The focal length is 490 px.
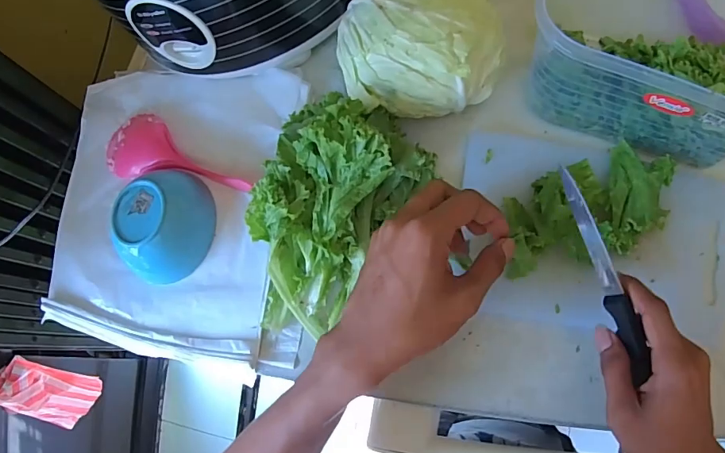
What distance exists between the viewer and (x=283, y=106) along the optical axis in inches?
16.41

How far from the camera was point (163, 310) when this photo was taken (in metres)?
0.402

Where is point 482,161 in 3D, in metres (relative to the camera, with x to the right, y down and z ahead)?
(0.094, -0.053, 0.380)

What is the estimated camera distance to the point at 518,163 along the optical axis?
0.377m

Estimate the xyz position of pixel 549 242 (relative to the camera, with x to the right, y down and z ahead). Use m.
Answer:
(0.136, 0.010, 0.339)

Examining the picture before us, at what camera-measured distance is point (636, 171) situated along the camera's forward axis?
344 millimetres

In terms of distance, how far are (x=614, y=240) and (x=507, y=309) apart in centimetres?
9.9

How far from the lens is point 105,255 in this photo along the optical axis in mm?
428

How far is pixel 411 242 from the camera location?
284mm

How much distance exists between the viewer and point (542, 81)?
0.376 meters

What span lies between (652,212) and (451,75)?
186 mm

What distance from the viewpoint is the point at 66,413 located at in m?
0.900

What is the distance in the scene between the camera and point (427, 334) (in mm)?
279

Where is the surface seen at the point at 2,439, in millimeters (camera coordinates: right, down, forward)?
(-768, 402, 737)
